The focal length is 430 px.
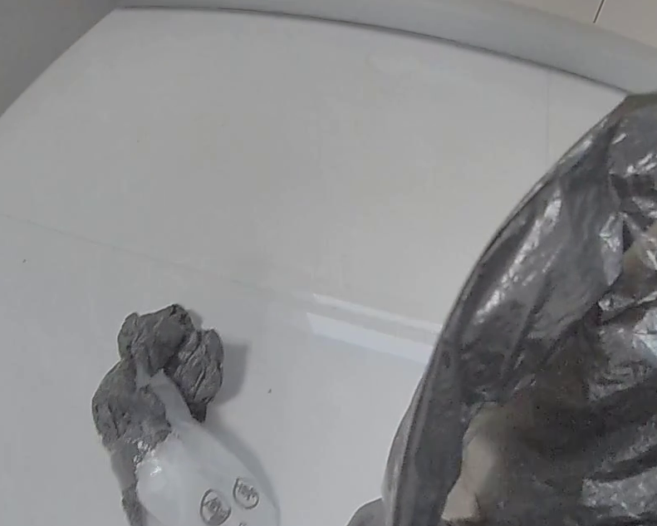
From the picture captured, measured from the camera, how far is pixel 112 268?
1.361 ft

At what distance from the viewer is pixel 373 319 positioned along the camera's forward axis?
0.371 m

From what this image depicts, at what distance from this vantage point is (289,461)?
31.3 centimetres

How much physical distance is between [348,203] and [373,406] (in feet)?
0.682

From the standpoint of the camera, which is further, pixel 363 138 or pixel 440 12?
pixel 440 12

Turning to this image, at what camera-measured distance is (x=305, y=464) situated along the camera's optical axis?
1.023ft

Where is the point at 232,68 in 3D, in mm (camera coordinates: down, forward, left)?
(-271, 577, 139)

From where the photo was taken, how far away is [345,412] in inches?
13.03

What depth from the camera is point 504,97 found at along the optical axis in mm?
524

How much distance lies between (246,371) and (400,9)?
54.0 centimetres

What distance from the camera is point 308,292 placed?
1.276ft

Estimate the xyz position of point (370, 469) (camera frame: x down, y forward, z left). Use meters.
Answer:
(0.158, 0.307, -0.029)

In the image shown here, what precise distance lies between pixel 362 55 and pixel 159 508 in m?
0.581

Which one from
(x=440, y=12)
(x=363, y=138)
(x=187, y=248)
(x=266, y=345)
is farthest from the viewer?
(x=440, y=12)

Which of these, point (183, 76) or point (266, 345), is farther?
point (183, 76)

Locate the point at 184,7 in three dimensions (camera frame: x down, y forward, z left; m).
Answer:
(-0.445, 0.684, 0.260)

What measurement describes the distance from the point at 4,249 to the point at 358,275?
1.327 ft

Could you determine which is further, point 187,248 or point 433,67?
point 433,67

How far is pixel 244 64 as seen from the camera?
0.580m

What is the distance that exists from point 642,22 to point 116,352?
0.683m

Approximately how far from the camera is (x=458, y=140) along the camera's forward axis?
48.4cm

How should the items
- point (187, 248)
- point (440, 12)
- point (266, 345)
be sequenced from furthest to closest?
point (440, 12) → point (187, 248) → point (266, 345)

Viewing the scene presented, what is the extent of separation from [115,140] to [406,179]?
1.200 feet
